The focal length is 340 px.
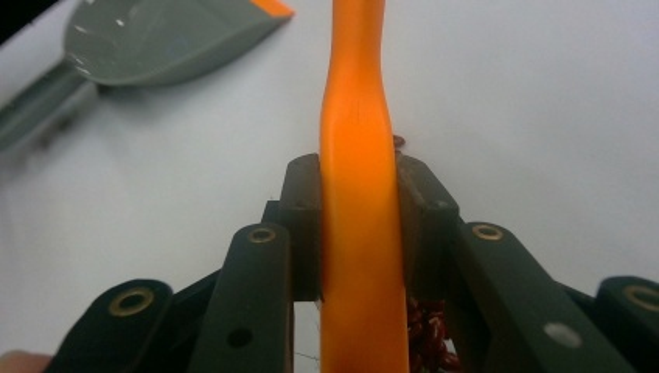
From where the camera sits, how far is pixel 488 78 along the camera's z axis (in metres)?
0.193

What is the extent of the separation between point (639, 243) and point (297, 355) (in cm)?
16.1

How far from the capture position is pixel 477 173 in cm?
17.5

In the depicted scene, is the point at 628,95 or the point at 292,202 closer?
the point at 292,202

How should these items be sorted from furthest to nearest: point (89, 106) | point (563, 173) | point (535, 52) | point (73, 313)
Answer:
point (89, 106) > point (73, 313) > point (535, 52) > point (563, 173)

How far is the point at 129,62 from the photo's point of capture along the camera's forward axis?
0.936 ft

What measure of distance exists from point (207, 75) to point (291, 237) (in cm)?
22.3

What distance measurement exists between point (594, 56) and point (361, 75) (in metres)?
0.174

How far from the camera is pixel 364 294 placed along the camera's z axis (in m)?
0.085

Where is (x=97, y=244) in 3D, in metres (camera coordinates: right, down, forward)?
(-0.157, 0.039, 0.228)

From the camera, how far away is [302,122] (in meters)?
0.218

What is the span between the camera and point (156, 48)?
0.939ft

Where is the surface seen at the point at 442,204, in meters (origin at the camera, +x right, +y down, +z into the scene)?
(0.026, 0.004, 0.077)

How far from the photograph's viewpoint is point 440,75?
0.203 metres

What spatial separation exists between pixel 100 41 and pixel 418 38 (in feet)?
0.863

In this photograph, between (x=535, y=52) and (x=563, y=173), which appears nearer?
(x=563, y=173)

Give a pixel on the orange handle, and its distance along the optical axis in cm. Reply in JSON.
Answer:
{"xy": [361, 117], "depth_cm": 8.2}

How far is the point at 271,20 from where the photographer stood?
0.245m
